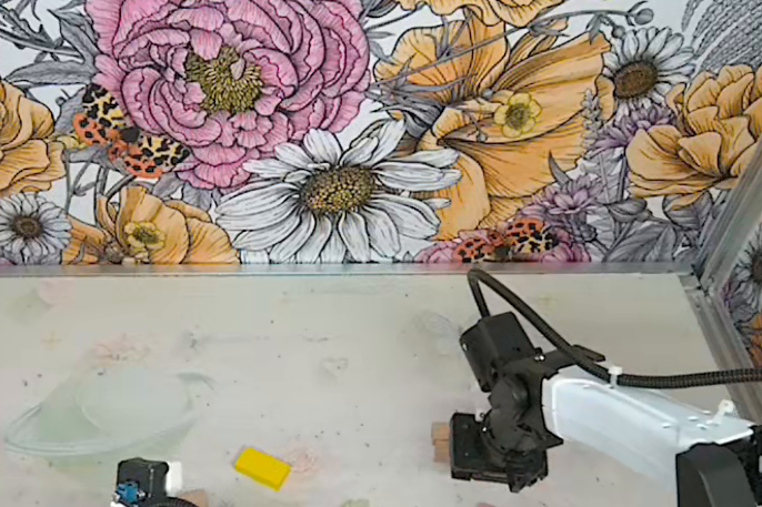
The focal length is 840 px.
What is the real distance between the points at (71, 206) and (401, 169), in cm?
46.4
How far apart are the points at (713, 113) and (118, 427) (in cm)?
86.2
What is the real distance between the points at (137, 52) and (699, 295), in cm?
86.6
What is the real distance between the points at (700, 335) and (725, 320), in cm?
9.9
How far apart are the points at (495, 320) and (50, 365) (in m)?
0.604
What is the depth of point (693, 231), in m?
1.239
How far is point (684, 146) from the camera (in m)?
1.125
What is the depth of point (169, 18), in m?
0.982
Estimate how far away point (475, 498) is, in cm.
100.1
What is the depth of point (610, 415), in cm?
64.9
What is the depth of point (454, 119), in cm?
108.6
